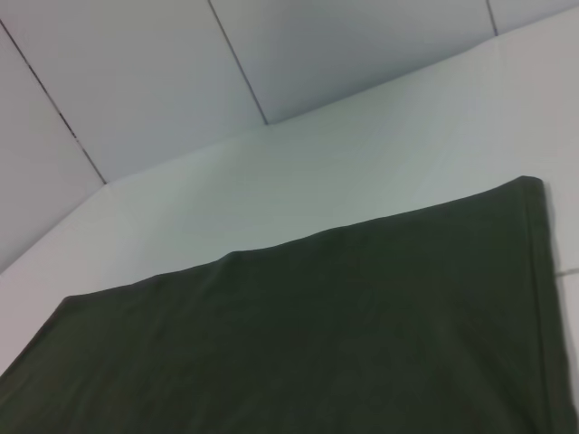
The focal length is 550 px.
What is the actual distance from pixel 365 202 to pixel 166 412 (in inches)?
10.71

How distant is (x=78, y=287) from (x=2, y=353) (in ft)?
0.38

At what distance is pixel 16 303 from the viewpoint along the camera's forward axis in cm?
76.6

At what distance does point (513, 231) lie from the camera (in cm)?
39.2

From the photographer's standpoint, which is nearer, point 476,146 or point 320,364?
point 320,364

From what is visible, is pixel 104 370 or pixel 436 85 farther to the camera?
pixel 436 85

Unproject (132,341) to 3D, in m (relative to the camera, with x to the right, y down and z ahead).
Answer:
(-0.149, 0.113, 0.505)

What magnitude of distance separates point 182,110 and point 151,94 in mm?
62

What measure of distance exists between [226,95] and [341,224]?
543 millimetres

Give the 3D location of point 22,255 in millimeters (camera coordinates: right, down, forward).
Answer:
(-485, 66, 982)

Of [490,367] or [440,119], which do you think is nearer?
[490,367]

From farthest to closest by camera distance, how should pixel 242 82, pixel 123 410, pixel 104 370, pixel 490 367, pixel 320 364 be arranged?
pixel 242 82 > pixel 104 370 > pixel 123 410 > pixel 320 364 > pixel 490 367

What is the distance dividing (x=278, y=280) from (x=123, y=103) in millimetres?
696

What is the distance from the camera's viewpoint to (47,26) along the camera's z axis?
0.99 meters

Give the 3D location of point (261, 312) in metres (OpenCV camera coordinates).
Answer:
(-0.027, 0.077, 0.446)

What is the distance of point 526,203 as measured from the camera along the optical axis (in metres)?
0.41

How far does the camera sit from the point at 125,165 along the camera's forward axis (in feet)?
3.68

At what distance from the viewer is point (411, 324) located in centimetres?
35.1

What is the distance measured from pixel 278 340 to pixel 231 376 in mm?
42

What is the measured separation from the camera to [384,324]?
1.193 ft

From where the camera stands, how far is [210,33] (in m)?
0.93

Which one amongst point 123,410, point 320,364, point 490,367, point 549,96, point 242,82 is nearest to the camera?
point 490,367

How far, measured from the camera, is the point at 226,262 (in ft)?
1.85
